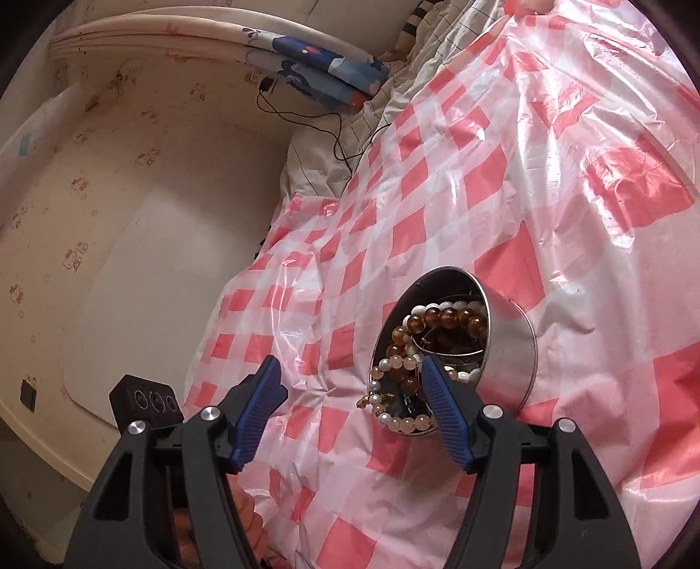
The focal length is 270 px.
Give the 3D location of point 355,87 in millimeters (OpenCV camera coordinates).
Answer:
(12, -628, 646)

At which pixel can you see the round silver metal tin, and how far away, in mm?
(509, 349), 108 mm

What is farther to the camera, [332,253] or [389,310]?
[332,253]

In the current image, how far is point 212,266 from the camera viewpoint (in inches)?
31.87

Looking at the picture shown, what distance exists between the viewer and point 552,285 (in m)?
0.112

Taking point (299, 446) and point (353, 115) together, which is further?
point (353, 115)

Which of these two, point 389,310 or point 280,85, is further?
point 280,85

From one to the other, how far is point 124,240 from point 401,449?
100.7cm

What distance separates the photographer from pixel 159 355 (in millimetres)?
639

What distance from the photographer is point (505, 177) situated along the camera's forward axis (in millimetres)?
168

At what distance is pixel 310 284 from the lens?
0.514 meters

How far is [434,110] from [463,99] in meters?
0.080

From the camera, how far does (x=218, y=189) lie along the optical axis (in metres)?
0.903

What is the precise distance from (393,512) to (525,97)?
0.350 meters

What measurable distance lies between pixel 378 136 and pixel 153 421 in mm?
664

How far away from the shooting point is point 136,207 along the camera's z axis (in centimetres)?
71.9

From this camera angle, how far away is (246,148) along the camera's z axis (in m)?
1.015

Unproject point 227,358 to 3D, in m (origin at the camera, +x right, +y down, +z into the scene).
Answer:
(-0.238, 0.125, 0.469)
